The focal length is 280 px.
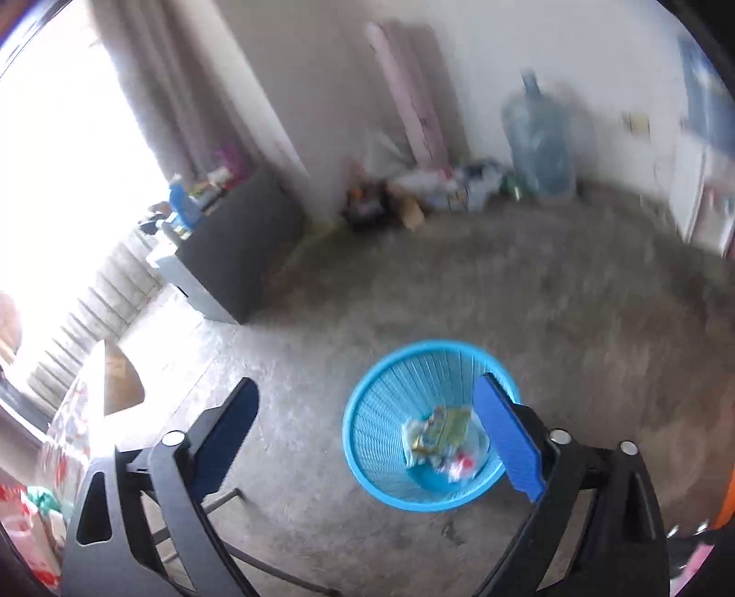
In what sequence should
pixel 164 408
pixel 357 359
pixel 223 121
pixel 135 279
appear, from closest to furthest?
1. pixel 357 359
2. pixel 164 408
3. pixel 223 121
4. pixel 135 279

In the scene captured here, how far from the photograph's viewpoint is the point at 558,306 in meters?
0.597

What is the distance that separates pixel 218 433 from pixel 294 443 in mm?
659

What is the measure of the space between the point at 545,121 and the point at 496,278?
604mm

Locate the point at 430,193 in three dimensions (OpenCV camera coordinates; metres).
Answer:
(0.251, -0.429, 1.024)

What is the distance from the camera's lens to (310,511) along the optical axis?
504 millimetres

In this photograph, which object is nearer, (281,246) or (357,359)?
(357,359)

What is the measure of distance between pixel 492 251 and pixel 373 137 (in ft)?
2.535

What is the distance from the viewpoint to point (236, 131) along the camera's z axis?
1094 mm

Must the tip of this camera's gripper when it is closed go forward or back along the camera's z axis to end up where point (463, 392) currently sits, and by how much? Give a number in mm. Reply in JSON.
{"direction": "forward", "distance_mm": 353}

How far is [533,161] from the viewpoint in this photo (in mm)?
795

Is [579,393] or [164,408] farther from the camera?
[164,408]

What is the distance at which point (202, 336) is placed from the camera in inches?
44.39

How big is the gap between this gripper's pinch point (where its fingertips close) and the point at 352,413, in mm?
306

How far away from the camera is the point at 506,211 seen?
2.975 ft

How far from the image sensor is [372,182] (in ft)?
3.806

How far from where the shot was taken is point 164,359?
1152 mm

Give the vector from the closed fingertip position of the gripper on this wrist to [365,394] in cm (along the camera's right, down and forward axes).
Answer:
(-0.1, 10.7, 30.0)

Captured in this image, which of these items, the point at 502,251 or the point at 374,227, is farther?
the point at 374,227

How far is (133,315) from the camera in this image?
180.0 cm

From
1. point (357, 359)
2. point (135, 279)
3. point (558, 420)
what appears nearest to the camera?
point (558, 420)

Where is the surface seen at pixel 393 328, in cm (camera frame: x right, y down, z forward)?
(7.6, 6.9, 76.6)

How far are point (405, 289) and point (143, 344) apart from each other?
1.674 meters

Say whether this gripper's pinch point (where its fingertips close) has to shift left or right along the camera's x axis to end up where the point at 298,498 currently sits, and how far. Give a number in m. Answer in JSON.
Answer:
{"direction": "left", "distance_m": 0.158}

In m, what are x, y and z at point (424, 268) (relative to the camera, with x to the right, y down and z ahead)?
(0.184, -0.110, 0.874)

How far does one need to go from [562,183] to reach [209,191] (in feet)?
4.525

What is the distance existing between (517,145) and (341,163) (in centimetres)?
76.3
